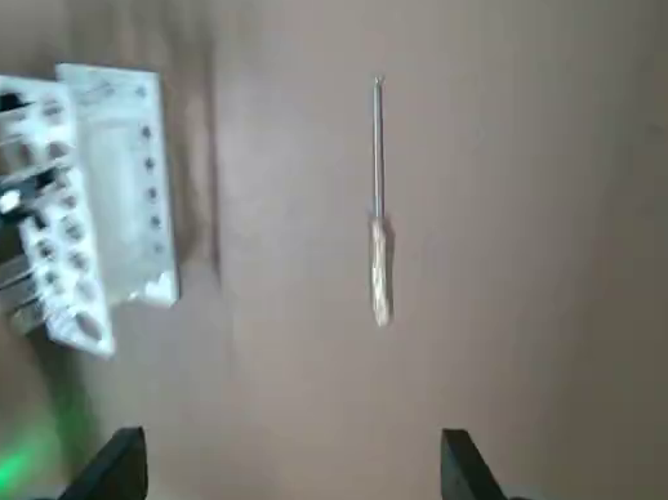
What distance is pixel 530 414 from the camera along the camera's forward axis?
404mm

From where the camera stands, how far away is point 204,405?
0.546 meters

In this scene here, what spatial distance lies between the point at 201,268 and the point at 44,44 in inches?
9.35

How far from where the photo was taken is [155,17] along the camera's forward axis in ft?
1.256

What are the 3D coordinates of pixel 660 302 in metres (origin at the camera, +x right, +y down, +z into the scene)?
(0.218, 0.035, 0.334)

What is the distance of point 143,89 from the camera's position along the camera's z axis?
39.0cm

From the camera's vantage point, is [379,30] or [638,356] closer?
[379,30]

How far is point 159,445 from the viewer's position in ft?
1.996

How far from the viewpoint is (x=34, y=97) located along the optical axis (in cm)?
33.1

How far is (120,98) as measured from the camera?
385 millimetres

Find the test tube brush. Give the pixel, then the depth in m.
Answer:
[378, 214], 0.383 m

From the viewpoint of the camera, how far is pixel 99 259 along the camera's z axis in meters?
0.384

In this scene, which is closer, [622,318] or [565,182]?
[565,182]

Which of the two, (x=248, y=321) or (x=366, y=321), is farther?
(x=248, y=321)

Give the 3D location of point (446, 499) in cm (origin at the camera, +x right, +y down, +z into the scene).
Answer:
(2.9, 6.5, 12.8)

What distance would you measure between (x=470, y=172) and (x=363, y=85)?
9.5 centimetres

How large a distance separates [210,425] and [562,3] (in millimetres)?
510

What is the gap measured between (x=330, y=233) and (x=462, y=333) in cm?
13.1
